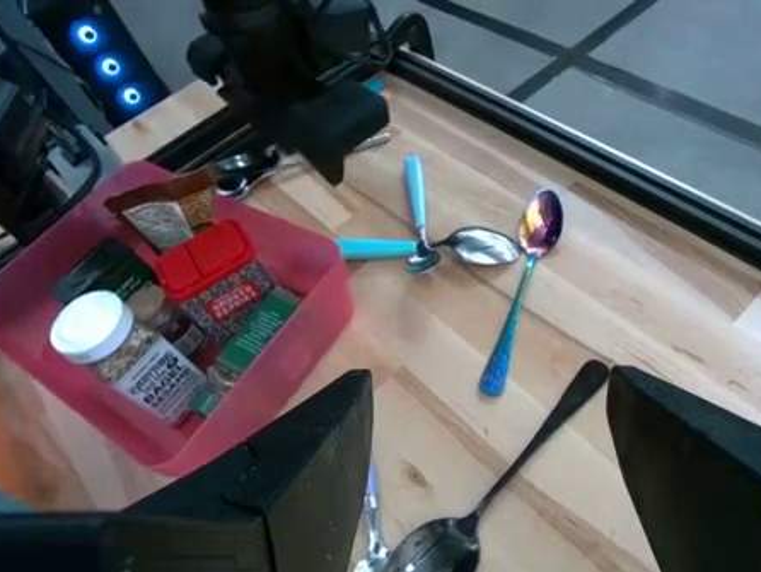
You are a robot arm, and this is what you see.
If the robot turns its camera a little to the right, does the white-lidded jar near (94, 325) move toward the middle of the view?
=> no
Is it false or true that the white-lidded jar near (94, 325) lies on the side of the red packet near (222, 286) opposite the left?
=> false
Which side of the red packet near (222, 286) do I nudge, right or left, so it ends up closer to the middle of the image?
=> left
